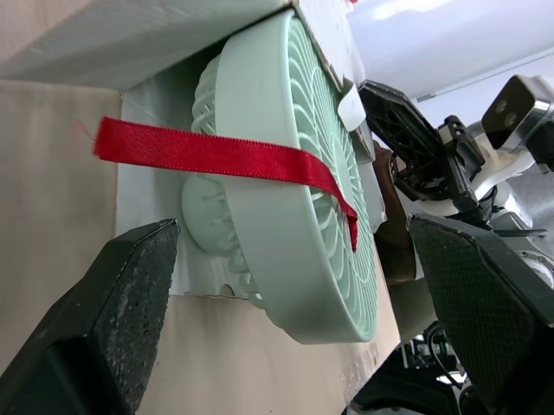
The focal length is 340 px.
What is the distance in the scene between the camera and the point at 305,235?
9.0 centimetres

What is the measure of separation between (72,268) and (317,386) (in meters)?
0.20

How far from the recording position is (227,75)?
101mm

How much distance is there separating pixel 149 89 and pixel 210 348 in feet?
0.38

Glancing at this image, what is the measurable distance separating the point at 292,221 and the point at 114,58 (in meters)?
0.08

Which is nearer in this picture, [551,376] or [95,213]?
[551,376]

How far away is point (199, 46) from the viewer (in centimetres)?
11.0

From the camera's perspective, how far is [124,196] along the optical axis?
121mm

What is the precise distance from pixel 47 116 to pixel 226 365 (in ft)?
0.39

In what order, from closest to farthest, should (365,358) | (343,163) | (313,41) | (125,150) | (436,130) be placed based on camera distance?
(125,150)
(313,41)
(343,163)
(436,130)
(365,358)

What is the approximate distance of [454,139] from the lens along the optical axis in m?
0.25

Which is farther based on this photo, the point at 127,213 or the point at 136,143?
the point at 127,213

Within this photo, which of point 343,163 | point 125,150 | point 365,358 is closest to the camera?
point 125,150

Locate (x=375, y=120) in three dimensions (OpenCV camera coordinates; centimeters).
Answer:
(6.7, -6.0, 23.3)

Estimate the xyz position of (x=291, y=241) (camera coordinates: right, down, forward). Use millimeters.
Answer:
(4, 9, 91)

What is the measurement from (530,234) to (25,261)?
13.87 inches

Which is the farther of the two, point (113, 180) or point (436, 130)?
point (436, 130)

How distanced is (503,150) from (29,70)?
0.28m

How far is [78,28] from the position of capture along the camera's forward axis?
9.1 cm

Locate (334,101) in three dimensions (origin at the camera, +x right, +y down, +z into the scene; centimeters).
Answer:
(2.8, -5.2, 16.6)

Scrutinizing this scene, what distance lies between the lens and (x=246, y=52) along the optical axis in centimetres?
10.2

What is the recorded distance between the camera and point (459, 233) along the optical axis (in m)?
0.08

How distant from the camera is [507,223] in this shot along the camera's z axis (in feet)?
0.99
